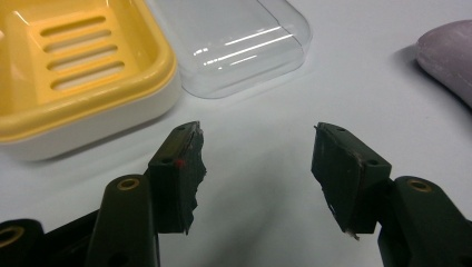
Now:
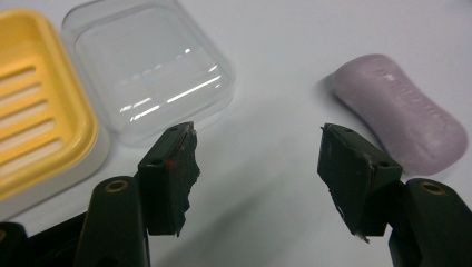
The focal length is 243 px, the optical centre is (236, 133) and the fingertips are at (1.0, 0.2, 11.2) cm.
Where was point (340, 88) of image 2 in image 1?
[428, 52]
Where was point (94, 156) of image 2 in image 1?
[164, 96]
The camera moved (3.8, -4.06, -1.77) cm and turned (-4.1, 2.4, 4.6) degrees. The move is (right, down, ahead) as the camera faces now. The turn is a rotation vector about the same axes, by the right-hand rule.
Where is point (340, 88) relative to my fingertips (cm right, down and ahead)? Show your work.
Match in image 1: (428, 52)
Lens distortion: small
With the camera's turn undone = (428, 52) rotated by (4.1, -2.4, -4.6) degrees = (409, 20)
Parallax in x = 409 − 340 = 69 px
Pixels from centre = 409 − 236 = 173 px
Depth = (focal length × move right − pixels from centre × move ahead) ÷ parallax = (243 × 3.8 − 173 × (-1.77)) ÷ 69 = (923.4 − (-306.21)) ÷ 69 = 1229.61 ÷ 69 = 17.8 cm
Right of the camera = (x − centre x) × depth ÷ focal length = (340 − 236) × 17.8 ÷ 243 = 7.6 cm
Down from the camera = (y − centre y) × depth ÷ focal length = (88 − 133) × 17.8 ÷ 243 = -3.3 cm
Offset = (right, down, depth) − fingertips = (7.6, -3.3, 17.8) − (1.0, 0.2, 11.2) = (6.6, -3.5, 6.6) cm
Would the fingertips close on that exact spot? no
